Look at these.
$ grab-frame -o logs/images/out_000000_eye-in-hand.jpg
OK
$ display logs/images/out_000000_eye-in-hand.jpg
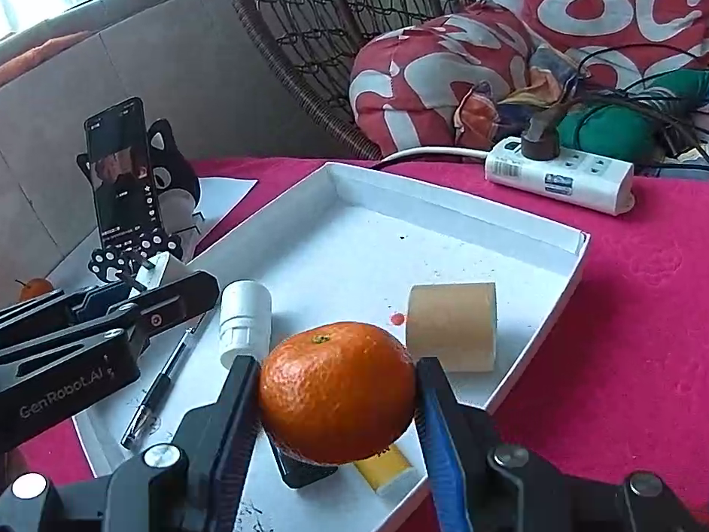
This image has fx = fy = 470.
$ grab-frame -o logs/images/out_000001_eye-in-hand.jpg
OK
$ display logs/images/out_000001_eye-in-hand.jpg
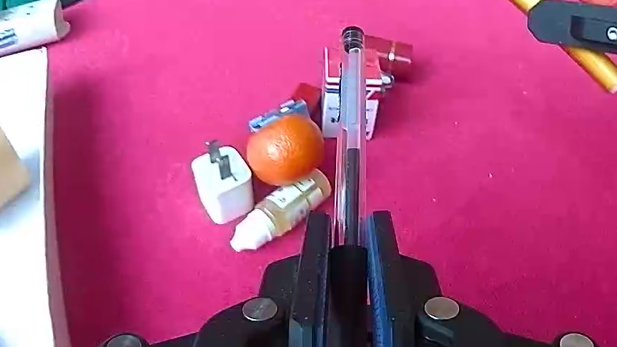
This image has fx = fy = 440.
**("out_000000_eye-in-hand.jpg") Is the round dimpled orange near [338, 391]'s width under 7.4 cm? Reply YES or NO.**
YES

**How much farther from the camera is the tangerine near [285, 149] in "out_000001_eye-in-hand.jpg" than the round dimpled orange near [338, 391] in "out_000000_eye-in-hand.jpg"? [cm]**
11.6

